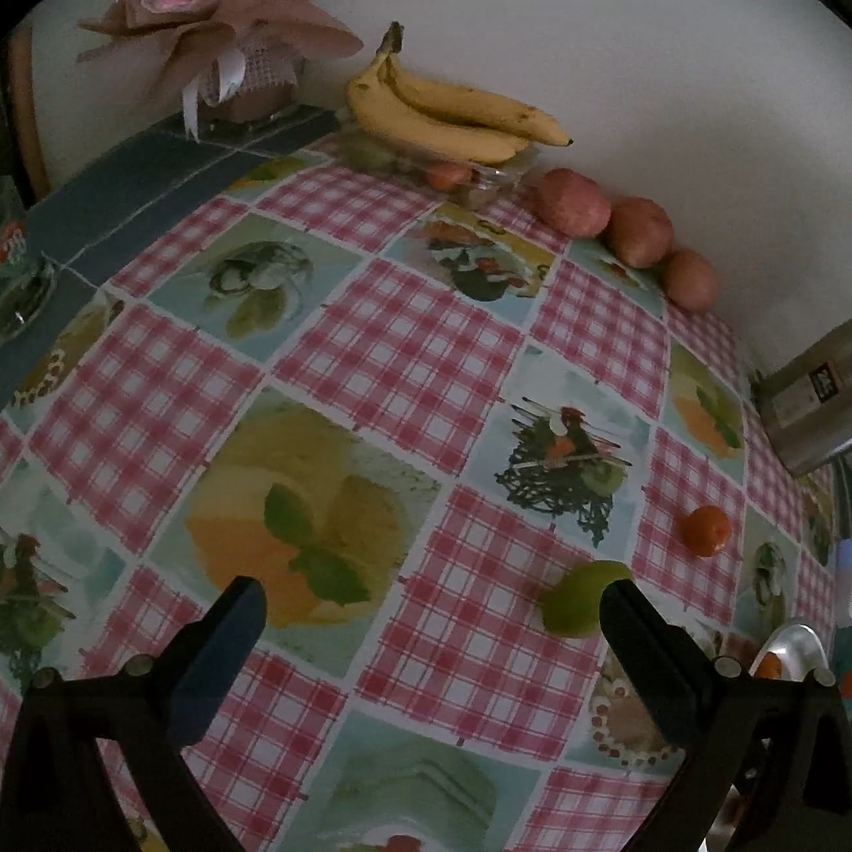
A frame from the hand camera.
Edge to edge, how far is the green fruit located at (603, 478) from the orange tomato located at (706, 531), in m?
Approximately 0.05 m
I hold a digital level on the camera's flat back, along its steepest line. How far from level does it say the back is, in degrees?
Approximately 29°
